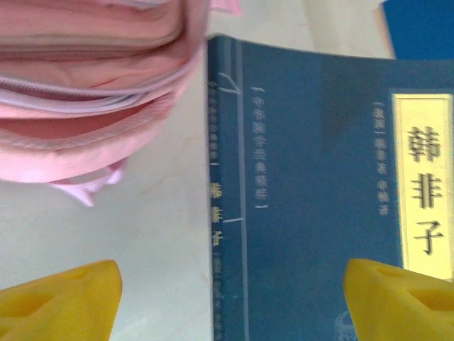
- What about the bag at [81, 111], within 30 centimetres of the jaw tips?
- Yes.
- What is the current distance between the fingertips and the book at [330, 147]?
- ~2.7 inches.
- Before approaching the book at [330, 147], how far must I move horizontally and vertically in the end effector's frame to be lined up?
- 1.7 inches to the right, 1.1 inches up.
